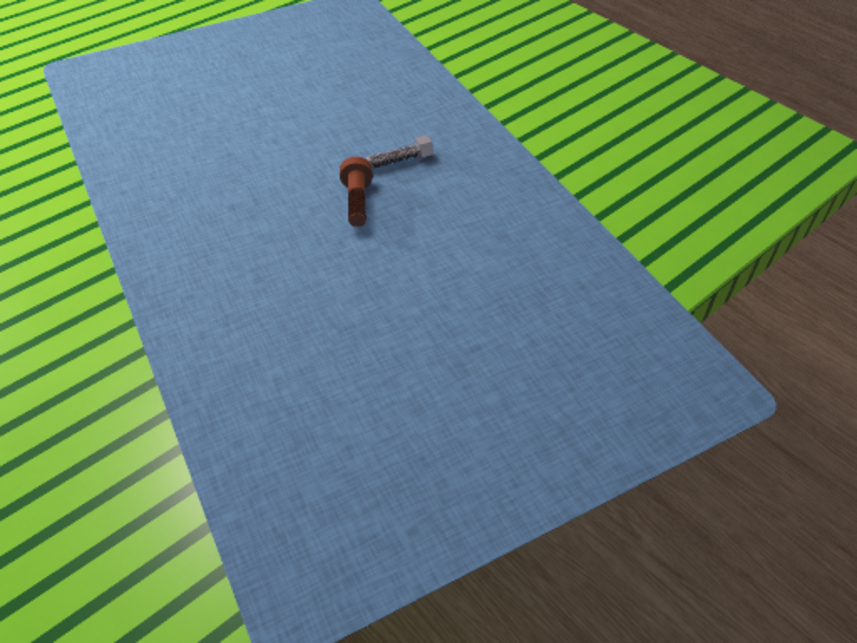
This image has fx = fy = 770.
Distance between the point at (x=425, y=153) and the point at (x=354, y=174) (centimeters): 6
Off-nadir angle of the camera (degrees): 41
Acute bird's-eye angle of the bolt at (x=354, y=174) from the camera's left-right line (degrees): 86
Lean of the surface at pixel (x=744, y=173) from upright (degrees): 90
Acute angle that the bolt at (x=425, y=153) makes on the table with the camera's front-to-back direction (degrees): 66
